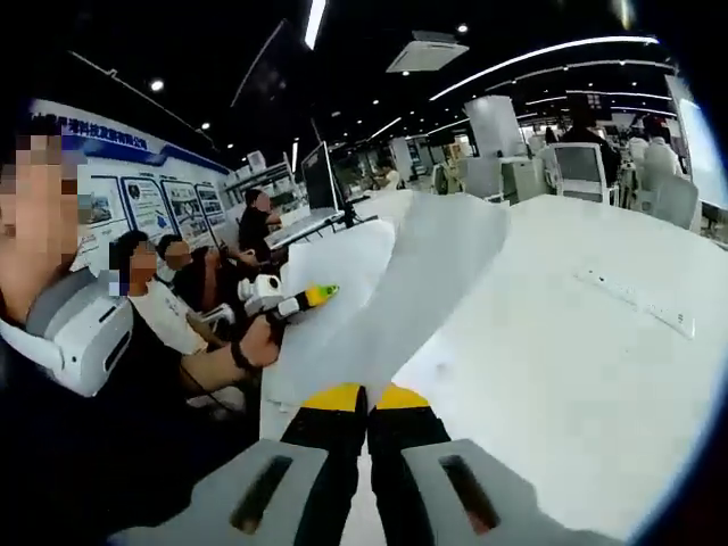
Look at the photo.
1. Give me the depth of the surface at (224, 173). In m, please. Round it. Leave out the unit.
4.35
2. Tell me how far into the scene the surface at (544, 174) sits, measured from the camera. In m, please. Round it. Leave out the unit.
2.44
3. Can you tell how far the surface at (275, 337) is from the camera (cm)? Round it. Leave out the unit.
39
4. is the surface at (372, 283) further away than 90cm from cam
no
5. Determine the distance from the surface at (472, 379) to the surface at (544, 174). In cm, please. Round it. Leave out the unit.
361
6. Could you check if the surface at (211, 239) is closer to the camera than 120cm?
no
